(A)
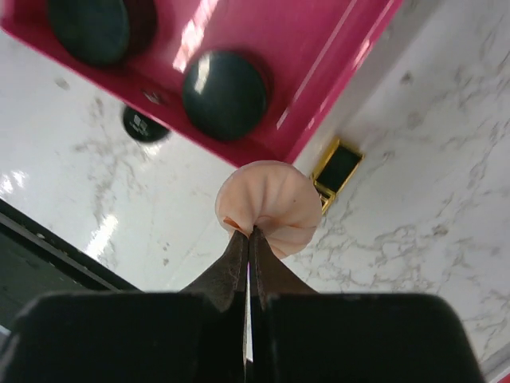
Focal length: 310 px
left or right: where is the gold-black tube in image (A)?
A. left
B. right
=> B
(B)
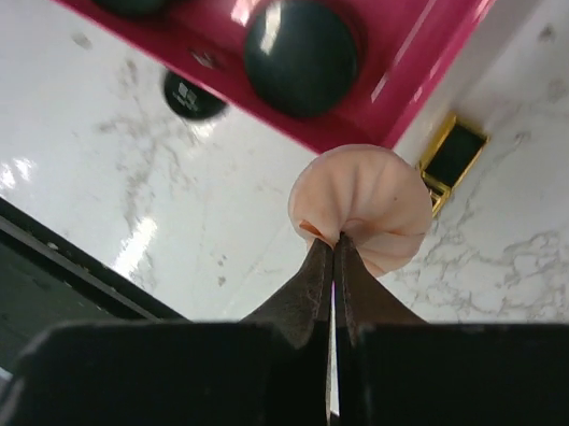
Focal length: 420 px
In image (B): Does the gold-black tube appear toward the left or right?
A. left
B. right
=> B
